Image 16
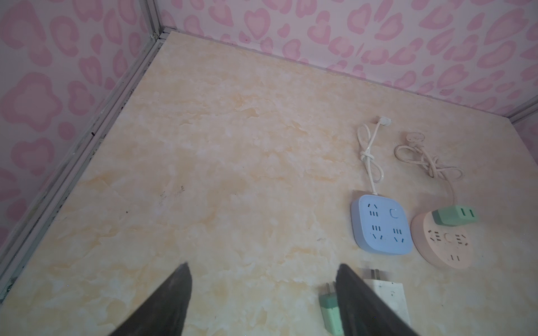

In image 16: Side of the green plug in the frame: right.
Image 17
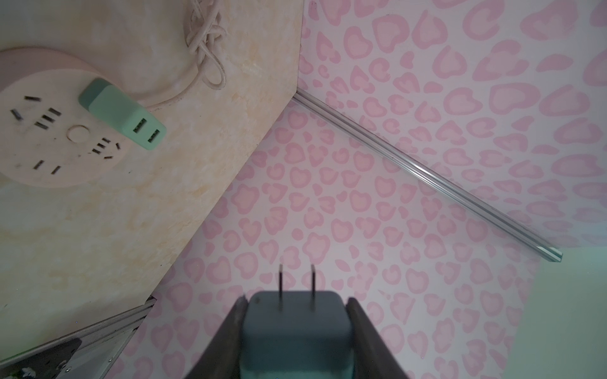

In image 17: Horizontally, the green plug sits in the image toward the left.
